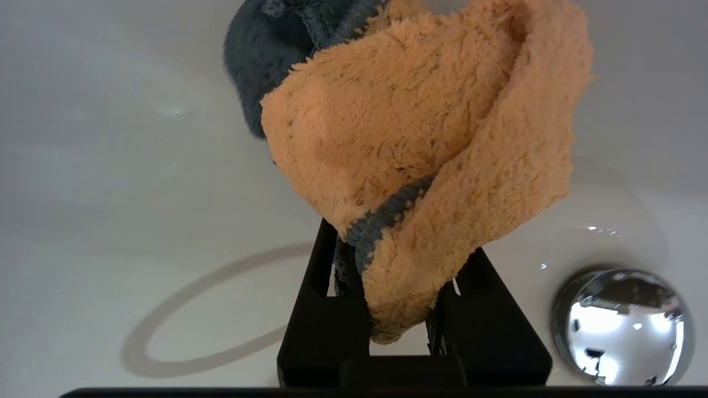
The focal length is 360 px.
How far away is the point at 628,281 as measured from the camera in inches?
7.78

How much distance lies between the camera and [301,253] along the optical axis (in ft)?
0.634

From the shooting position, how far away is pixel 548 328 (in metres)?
0.205

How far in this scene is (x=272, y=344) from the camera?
209mm

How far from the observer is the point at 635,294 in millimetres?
198

